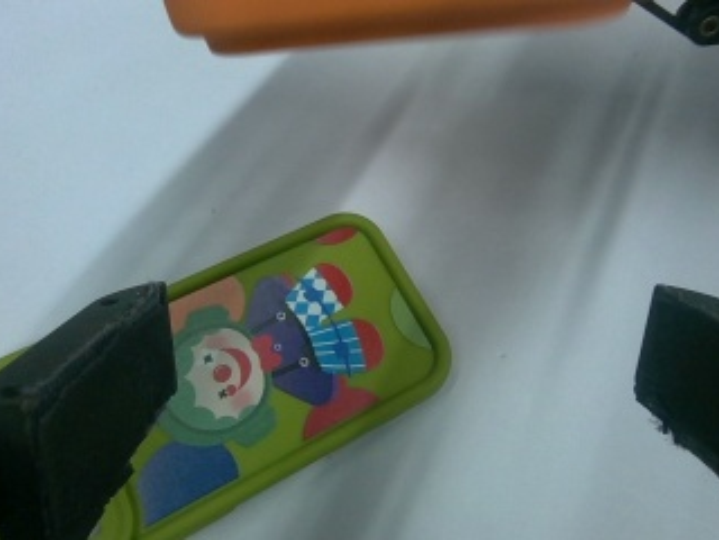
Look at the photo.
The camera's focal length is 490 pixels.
the green case at pixel <279, 361> distance from viewpoint	163 millimeters
